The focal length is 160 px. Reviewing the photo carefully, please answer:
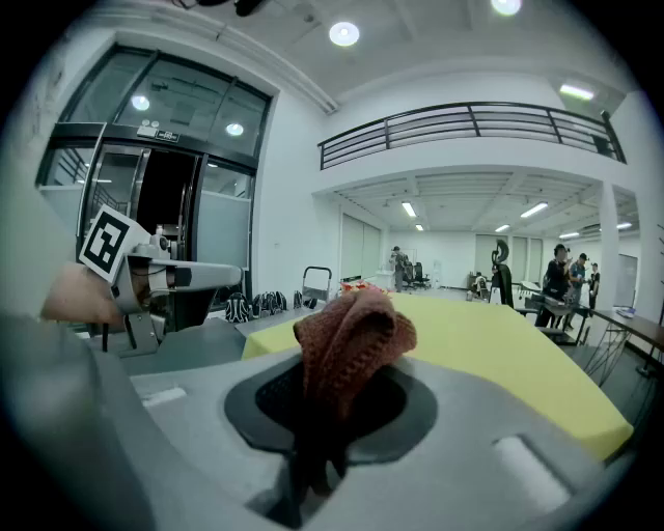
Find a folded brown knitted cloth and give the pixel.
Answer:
[349,337]

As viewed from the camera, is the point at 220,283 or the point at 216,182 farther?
the point at 216,182

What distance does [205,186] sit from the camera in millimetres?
1883

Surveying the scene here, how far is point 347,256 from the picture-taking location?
4816mm

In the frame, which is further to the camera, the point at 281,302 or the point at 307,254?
the point at 307,254

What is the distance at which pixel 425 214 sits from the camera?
4536mm

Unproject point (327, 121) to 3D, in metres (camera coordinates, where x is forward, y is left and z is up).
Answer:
(3.130, 0.175, 3.723)

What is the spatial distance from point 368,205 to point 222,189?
12.762ft

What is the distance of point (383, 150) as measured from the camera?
230.9 centimetres

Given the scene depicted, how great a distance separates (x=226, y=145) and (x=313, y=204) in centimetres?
206.6

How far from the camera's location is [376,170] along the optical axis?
233.4 cm

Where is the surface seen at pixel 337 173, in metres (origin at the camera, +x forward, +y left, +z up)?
(2.777, -0.068, 1.836)

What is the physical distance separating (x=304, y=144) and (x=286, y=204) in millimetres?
1490

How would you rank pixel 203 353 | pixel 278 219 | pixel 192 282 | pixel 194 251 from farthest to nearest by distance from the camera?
pixel 278 219 > pixel 194 251 > pixel 203 353 > pixel 192 282

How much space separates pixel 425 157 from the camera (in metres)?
1.837

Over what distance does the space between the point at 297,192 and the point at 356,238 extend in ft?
8.986

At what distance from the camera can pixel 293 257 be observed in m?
3.027

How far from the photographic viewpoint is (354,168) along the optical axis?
100.62 inches
